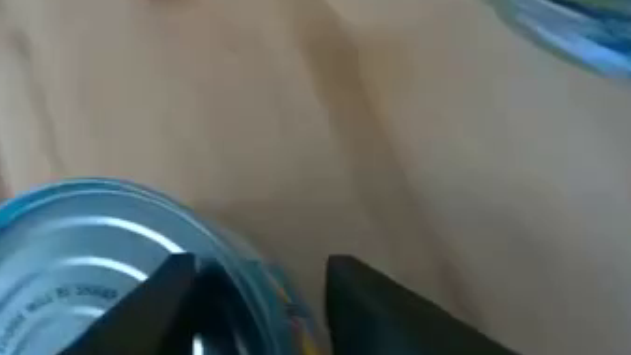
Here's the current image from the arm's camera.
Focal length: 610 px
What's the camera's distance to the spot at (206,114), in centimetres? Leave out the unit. 13.3
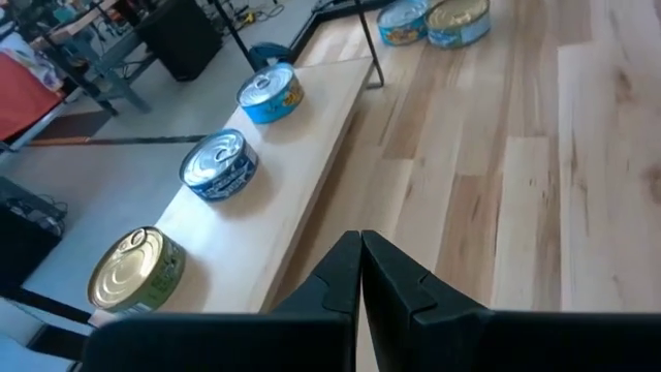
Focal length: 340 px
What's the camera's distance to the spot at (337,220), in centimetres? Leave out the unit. 35.1
